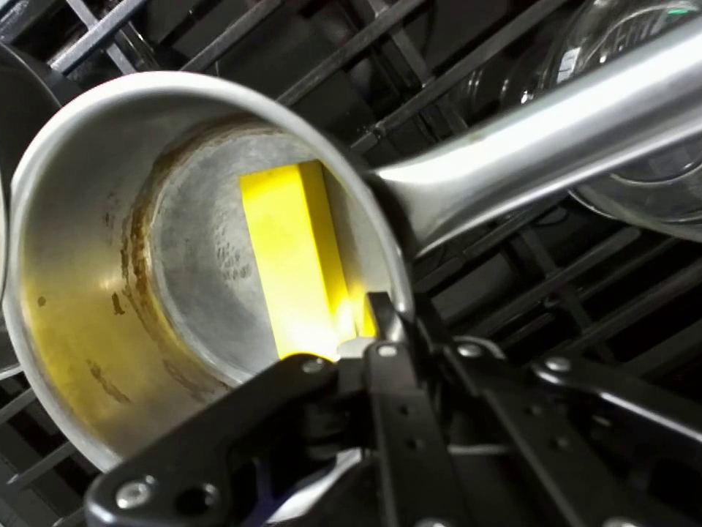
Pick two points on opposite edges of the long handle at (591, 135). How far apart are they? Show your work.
Actual size: about 2.7 cm
Edge pixels: (567, 83), (608, 169)
Apparent size = sqrt((608 - 567)^2 + (169 - 83)^2) = 95 px
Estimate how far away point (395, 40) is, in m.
0.33
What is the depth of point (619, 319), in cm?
36.7
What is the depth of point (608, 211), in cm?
30.5
